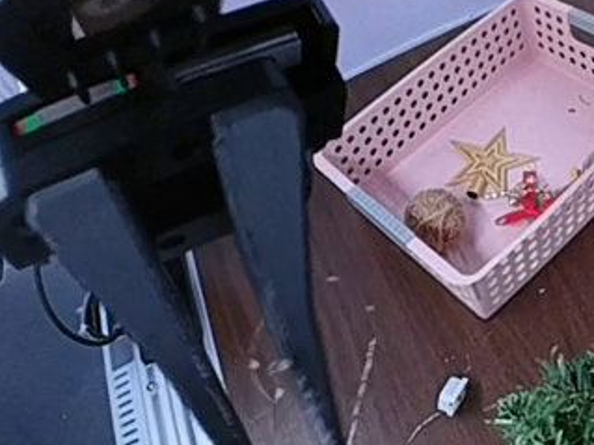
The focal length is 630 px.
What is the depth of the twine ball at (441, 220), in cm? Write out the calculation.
Actual size ≈ 5.1 cm
Opposite edges: (416, 198), (460, 237)
Size in pixels = √((460 - 416)² + (237 - 198)²) = 59 px
Depth = focal length × actual size / size in pixels = 630 × 5.1 / 59 = 54.5 cm
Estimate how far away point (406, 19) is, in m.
0.769
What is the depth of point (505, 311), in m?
0.518
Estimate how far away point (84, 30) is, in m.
0.091
